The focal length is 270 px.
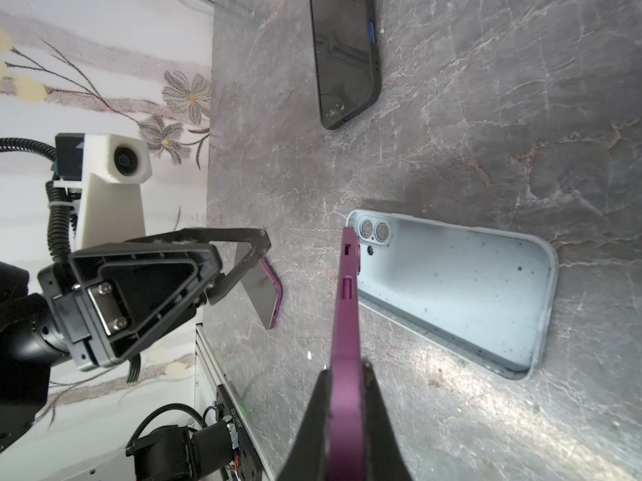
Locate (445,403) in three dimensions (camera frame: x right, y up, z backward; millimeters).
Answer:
(84, -102, -179)

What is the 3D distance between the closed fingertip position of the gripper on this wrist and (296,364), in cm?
26.5

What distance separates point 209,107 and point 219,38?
14.7cm

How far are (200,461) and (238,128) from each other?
505mm

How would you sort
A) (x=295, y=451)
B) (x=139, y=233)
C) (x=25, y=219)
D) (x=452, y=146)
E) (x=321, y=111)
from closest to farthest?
1. (x=295, y=451)
2. (x=452, y=146)
3. (x=139, y=233)
4. (x=321, y=111)
5. (x=25, y=219)

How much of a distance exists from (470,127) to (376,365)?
7.23 inches

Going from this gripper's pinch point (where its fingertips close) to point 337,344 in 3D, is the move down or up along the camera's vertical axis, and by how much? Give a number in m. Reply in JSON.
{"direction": "up", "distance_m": 0.018}

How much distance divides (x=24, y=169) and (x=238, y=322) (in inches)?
17.94

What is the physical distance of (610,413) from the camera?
113 millimetres

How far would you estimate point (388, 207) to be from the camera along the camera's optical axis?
21.2 centimetres

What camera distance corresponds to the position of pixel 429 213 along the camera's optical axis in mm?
182

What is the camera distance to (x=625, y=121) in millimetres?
103

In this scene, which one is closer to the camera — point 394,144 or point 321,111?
point 394,144

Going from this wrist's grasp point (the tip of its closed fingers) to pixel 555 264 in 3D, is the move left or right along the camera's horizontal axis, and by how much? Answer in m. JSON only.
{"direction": "right", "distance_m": 0.107}

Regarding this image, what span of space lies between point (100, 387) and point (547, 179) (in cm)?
88.7

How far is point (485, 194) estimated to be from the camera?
5.97 inches

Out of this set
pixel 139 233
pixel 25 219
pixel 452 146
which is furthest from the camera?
pixel 25 219

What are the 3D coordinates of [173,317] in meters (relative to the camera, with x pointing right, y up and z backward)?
(-0.090, -0.044, -0.179)

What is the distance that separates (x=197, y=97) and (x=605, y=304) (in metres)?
0.746

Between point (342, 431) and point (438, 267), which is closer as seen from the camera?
point (342, 431)

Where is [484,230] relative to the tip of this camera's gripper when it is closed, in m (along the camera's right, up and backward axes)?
(0.088, 0.053, -0.056)

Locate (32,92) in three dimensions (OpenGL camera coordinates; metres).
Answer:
(-0.493, 0.240, -0.510)

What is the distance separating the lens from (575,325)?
121 mm

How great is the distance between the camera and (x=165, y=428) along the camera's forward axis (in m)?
0.461

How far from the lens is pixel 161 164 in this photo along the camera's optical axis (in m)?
0.634

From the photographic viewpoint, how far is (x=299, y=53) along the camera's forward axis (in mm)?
314

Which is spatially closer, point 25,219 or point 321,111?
point 321,111
